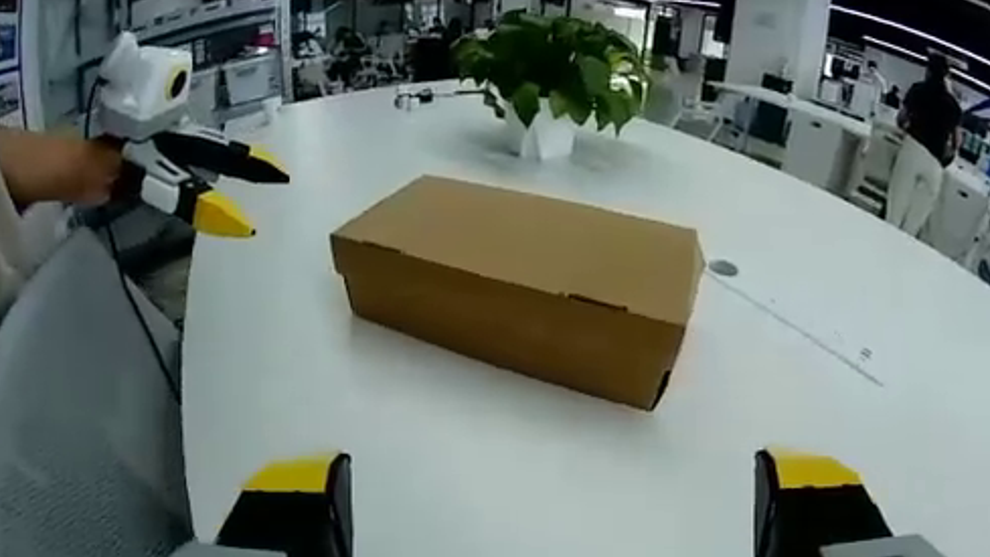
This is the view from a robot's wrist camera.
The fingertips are 14 centimeters off the work surface.
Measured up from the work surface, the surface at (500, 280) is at 9 centimeters.
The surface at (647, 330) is 8 centimeters above the work surface.
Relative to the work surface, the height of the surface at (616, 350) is 6 centimeters.
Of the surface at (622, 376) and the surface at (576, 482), the surface at (622, 376) is higher.
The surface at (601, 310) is 9 centimeters above the work surface.
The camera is 26 centimeters above the work surface.
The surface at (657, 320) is 9 centimeters above the work surface.
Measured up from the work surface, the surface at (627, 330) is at 8 centimeters.
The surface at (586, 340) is 6 centimeters above the work surface.
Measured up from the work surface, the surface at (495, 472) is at 0 centimeters.
